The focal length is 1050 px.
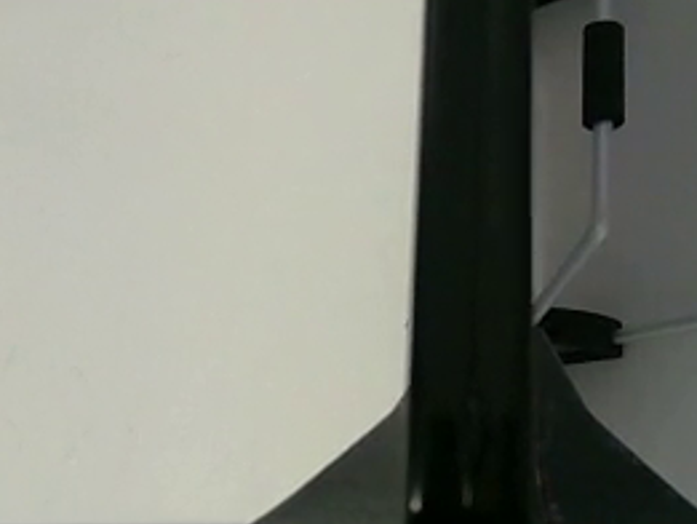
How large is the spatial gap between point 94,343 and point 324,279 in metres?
0.172

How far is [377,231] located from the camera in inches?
17.52

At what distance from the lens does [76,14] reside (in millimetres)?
700

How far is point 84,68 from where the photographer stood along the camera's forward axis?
2.199 feet

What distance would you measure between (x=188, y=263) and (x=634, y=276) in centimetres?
25.6

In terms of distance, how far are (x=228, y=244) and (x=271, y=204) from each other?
0.032 meters

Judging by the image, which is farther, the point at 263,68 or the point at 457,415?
the point at 263,68

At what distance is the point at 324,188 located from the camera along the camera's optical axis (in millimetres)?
477

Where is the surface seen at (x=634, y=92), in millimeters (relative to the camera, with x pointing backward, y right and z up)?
(-369, 104, 62)

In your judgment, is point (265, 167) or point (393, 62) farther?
point (265, 167)

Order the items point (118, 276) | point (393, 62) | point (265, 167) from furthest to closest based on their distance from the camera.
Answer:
point (118, 276) → point (265, 167) → point (393, 62)

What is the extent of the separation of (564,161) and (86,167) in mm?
342

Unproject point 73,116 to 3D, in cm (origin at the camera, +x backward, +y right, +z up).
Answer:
(-66.4, -16.5, 9.0)

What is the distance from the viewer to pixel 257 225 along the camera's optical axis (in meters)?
0.505

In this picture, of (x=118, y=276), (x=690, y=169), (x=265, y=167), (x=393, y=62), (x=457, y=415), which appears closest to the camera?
(x=457, y=415)

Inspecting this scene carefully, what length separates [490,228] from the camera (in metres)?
0.083

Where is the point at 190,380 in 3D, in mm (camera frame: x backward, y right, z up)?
(-508, -72, -55)

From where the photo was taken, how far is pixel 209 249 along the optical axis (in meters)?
0.526

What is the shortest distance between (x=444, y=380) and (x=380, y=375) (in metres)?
0.343

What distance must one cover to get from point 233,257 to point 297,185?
49 mm

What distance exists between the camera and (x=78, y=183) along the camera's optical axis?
0.636 meters

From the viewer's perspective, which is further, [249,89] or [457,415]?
[249,89]

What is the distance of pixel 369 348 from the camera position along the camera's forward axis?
16.93 inches
